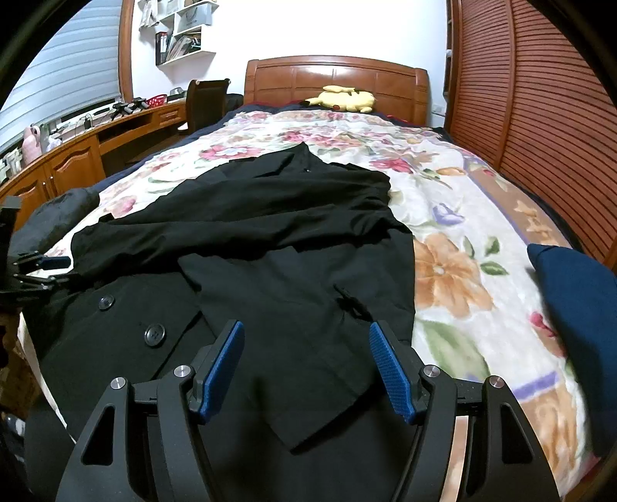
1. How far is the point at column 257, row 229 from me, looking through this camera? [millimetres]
roughly 223 millimetres
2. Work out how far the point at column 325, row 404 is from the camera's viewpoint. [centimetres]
roughly 10.8 centimetres
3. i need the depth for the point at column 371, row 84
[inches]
roughly 58.2 inches
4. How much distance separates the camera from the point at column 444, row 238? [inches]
roughly 10.2 inches
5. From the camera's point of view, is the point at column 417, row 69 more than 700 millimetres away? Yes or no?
yes
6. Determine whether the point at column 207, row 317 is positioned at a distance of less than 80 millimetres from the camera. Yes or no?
no
